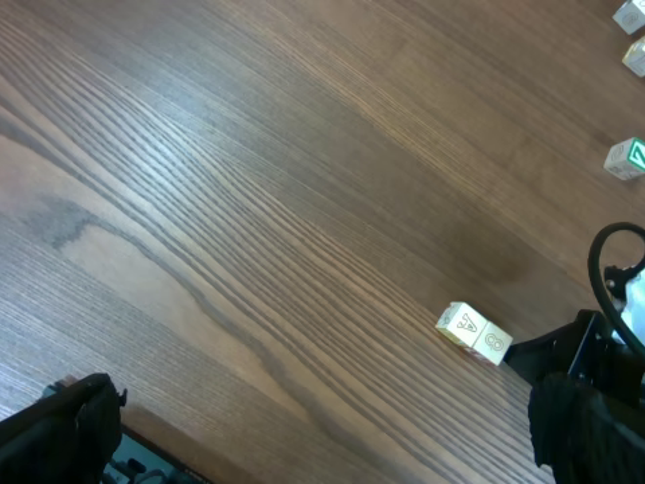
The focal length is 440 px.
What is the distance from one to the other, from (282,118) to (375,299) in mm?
194

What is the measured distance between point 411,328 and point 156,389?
9.18 inches

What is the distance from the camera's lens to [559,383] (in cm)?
8.8

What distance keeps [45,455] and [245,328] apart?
1.045 feet

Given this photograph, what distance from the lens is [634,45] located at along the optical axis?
491mm

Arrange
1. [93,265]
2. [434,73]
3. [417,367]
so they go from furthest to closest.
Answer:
1. [434,73]
2. [417,367]
3. [93,265]

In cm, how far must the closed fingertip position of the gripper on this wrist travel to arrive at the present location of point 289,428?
31.7

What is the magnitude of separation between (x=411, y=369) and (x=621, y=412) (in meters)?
0.35

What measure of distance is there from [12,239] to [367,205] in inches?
12.23

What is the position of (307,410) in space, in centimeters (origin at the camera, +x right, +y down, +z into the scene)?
(-1.4, 15.0, 38.7)

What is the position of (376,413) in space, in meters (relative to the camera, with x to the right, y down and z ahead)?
(0.050, 0.157, 0.397)

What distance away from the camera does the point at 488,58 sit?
1.543ft

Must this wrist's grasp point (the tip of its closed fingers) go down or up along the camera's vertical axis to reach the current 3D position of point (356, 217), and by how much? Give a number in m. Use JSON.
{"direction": "up", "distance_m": 0.058}

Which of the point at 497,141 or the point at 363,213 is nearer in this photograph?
the point at 363,213

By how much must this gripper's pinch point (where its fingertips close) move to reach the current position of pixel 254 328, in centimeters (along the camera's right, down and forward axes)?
(-6.1, 4.3, 29.5)

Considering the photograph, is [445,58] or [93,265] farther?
[445,58]

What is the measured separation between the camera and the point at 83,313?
1.212ft

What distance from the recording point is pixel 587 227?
46.1 centimetres

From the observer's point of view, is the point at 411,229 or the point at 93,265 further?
the point at 411,229

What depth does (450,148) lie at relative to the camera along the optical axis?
1.466 feet

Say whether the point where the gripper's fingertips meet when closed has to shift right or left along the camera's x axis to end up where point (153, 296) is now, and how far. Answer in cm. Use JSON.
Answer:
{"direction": "left", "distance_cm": 14.7}

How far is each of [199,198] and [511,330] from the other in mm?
327

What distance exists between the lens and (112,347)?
0.37 meters

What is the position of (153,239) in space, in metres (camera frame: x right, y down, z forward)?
(-0.148, -0.002, 0.387)

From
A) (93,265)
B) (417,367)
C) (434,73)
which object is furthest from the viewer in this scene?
(434,73)

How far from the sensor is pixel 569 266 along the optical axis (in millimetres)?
450

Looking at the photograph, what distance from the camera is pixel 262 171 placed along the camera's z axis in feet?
1.35
